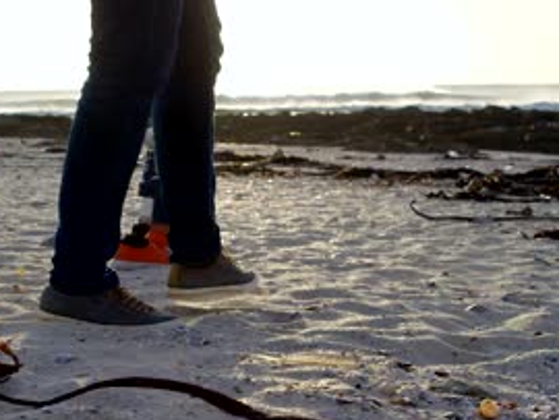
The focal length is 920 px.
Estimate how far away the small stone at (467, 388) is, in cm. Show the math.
Edges: (429, 384), (495, 395)
Real size ~ 17.1 cm
Size in the image = sqrt((495 - 429)**2 + (395 - 384)**2) = 67 px
Depth = focal length * real size / size in the image = 920 * 17.1 / 67 = 234.8 cm
